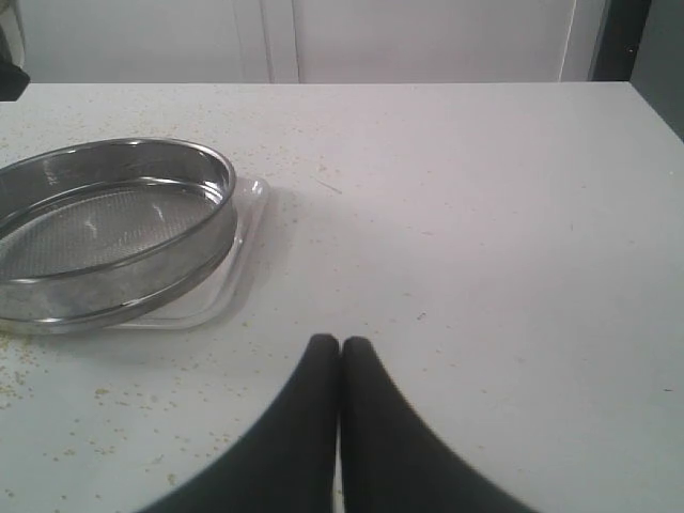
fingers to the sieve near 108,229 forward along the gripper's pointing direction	12.7 in
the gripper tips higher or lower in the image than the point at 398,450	Higher
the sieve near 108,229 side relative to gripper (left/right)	Left
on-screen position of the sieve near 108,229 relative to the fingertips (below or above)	Above
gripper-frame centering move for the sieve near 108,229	Left by 7.6 in and down by 3.2 in
